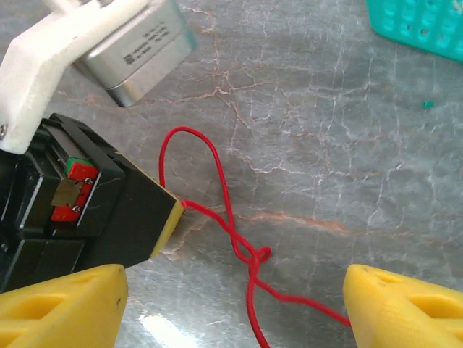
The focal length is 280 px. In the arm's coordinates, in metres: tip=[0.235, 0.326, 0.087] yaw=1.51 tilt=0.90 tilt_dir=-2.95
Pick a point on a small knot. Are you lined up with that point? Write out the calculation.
Small knot: at (252, 255)
Where the gripper would land if lowered straight down: (274, 284)
Error right in the picture: about -0.013 m
Error up in the picture: about 0.016 m
Picture right, in the arm's axes = (cos(yaw), sin(yaw)) = (cos(1.51), sin(1.51)) = (0.061, 0.998)
Picture up, in the arm's axes = (-sin(yaw), cos(yaw)) = (-0.998, 0.061)
Move = error right * picture right + error up * picture up = -0.013 * (0.061, 0.998) + 0.016 * (-0.998, 0.061) = (-0.017, -0.012) m
Target = tip + move = (0.235, 0.326) + (-0.017, -0.012) = (0.218, 0.314) m
Distance to move = sqrt((-0.017)^2 + (-0.012)^2) = 0.021 m
Lined up (within 0.02 m)? 0.021 >= 0.02, so no
